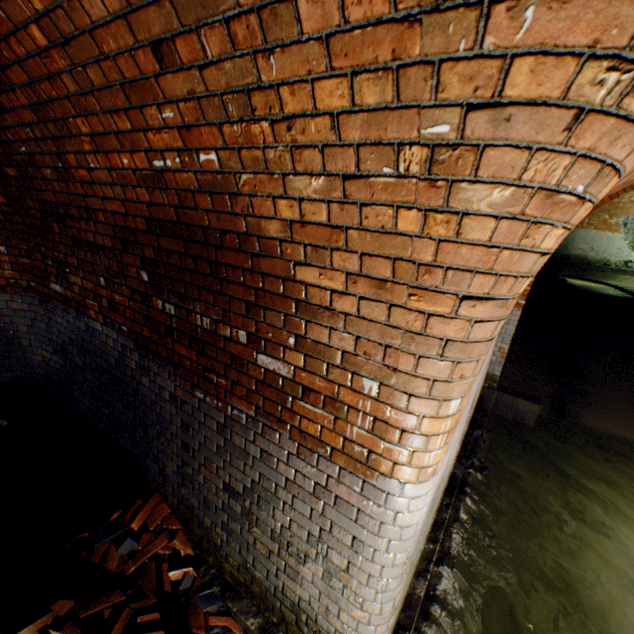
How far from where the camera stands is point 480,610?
289cm

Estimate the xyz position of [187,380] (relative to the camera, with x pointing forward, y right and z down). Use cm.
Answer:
(229, -94, 46)

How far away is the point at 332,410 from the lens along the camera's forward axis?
1.59 m

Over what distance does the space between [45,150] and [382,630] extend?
380 cm

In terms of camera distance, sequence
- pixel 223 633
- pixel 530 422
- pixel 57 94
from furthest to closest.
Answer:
pixel 530 422 > pixel 223 633 > pixel 57 94

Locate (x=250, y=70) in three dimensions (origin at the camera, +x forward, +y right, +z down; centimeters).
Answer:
(104, -22, -81)

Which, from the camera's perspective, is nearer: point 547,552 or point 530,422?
point 547,552

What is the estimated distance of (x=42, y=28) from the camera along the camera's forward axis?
4.59 feet

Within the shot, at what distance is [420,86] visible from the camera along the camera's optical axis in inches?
32.4

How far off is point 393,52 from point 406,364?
1010 mm

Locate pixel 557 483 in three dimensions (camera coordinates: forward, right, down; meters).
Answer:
(4.84, 3.66, 2.55)

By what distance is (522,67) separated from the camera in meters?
0.72

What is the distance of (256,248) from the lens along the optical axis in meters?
1.54

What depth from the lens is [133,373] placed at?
2754 mm

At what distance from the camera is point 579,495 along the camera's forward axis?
483 cm

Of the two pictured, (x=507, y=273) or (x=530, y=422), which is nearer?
(x=507, y=273)

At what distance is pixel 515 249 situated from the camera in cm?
101

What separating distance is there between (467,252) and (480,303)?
21 cm

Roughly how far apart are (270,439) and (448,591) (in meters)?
2.48

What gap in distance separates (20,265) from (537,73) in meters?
4.78

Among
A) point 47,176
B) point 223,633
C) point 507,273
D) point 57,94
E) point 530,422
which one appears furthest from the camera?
point 530,422

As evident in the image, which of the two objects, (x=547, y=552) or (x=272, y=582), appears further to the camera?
(x=547, y=552)

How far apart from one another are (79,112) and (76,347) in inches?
99.0
